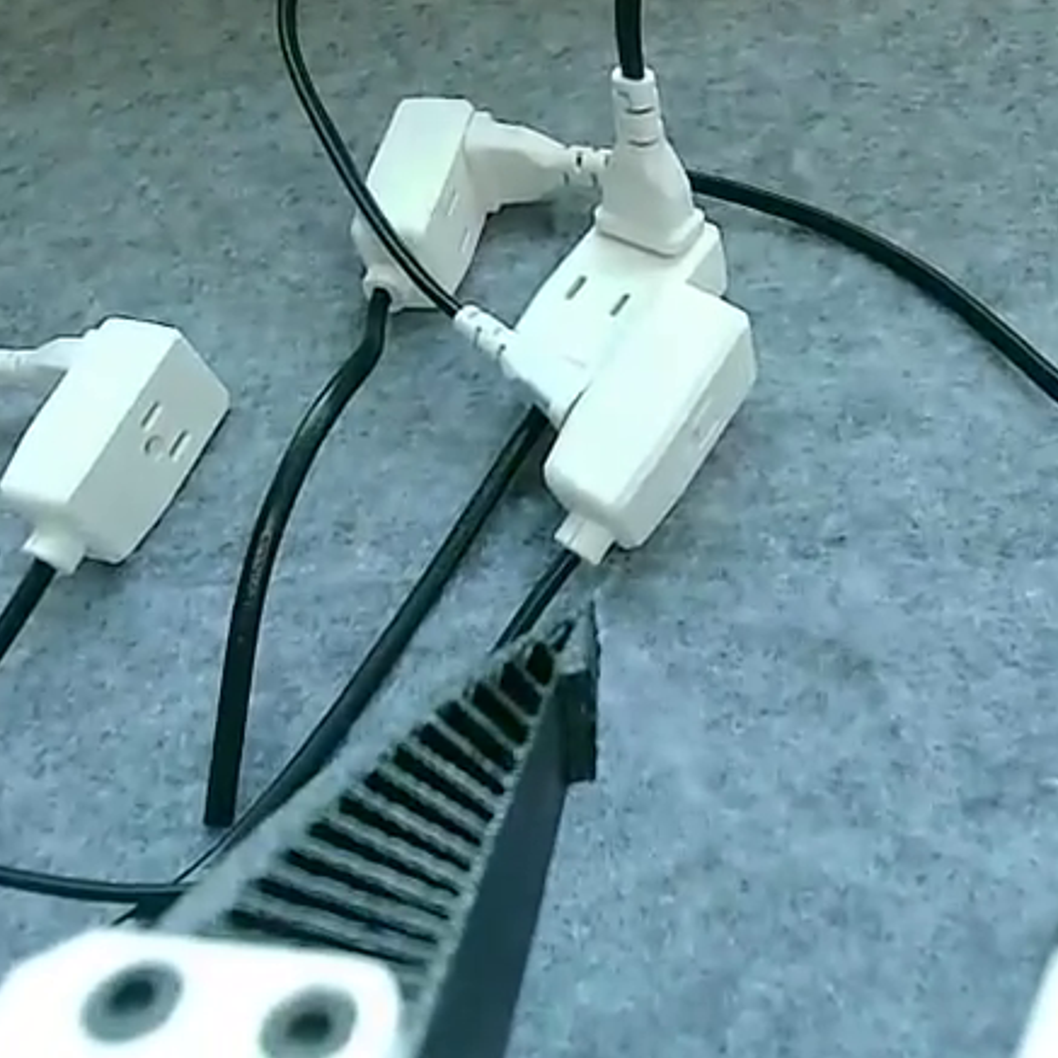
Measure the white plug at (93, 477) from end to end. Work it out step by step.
True size ≈ 5.5 cm
Endpoints: (45, 560), (178, 332)
Apparent size = √((178 − 45)² + (560 − 332)²) = 264 px
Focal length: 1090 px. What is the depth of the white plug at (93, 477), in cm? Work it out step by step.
Depth = focal length × true size / apparent size = 1090 × 5.5 / 264 = 22.7 cm
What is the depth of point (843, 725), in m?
0.193
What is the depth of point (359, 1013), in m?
0.073
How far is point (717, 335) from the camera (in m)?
0.207
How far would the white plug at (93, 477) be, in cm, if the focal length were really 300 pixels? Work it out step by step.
Depth = focal length × true size / apparent size = 300 × 5.5 / 264 = 6.2 cm
